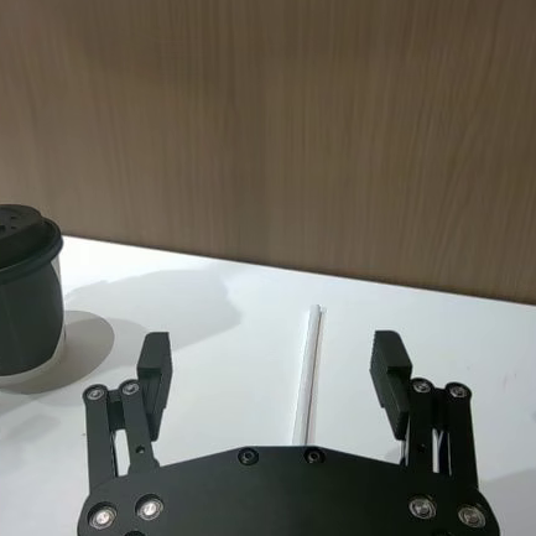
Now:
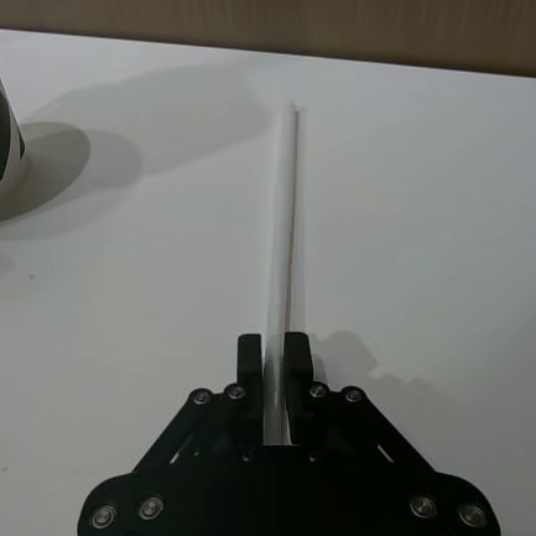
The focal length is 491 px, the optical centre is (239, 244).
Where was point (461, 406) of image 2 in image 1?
hidden
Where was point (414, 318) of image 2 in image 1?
hidden
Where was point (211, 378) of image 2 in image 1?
hidden
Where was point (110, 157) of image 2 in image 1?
[128, 341]
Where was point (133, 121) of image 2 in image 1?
[142, 314]
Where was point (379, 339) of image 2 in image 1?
hidden
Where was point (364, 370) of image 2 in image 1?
hidden
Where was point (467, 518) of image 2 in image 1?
on the gripper
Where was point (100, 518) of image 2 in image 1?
on the gripper
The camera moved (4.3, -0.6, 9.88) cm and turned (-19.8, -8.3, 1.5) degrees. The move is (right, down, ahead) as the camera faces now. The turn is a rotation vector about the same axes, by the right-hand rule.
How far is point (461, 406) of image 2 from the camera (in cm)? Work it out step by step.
In image 1: hidden, so can't triangulate
Depth ≈ 15.6 cm
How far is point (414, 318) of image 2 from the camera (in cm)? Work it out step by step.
In image 1: hidden, so can't triangulate
Depth ≈ 17.9 cm
